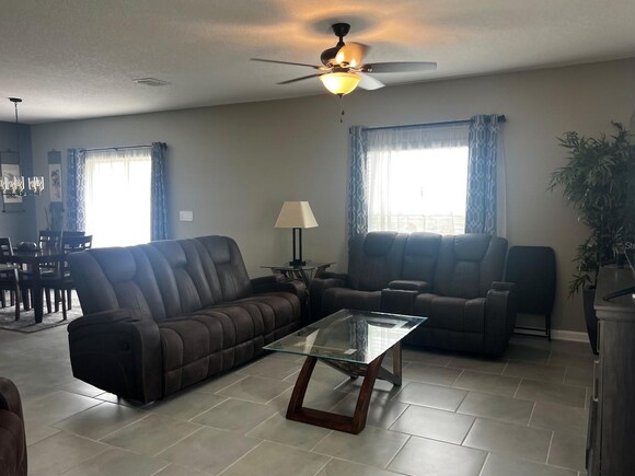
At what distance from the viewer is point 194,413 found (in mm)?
3203

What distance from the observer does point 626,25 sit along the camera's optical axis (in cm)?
363

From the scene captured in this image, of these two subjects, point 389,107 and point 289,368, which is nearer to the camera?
point 289,368

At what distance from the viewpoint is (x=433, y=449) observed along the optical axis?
8.94 feet

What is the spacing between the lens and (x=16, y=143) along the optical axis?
811cm

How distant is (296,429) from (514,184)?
3.35 m

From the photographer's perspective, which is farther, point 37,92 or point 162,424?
point 37,92

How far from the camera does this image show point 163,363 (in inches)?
130

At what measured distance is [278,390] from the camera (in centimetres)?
359

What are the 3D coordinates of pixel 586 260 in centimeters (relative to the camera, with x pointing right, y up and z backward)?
(235, -20, -441)

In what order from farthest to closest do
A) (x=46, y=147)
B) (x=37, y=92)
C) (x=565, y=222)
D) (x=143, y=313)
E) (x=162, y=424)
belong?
(x=46, y=147)
(x=37, y=92)
(x=565, y=222)
(x=143, y=313)
(x=162, y=424)

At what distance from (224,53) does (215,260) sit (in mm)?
1856

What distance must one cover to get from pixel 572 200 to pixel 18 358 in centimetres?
509

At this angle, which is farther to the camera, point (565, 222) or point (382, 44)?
point (565, 222)

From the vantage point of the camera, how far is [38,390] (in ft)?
11.8

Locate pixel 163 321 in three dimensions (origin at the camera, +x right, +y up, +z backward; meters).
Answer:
(-1.19, -0.64, -3.87)

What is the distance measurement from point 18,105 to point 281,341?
17.7 ft

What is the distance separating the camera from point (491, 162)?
4984 millimetres

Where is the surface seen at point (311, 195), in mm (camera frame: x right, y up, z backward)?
(-73, 511, -6027)

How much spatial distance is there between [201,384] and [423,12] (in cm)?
304

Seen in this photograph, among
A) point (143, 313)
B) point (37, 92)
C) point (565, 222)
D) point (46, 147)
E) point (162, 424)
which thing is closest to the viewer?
point (162, 424)

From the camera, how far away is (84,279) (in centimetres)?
354

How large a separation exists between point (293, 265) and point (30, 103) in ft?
13.0
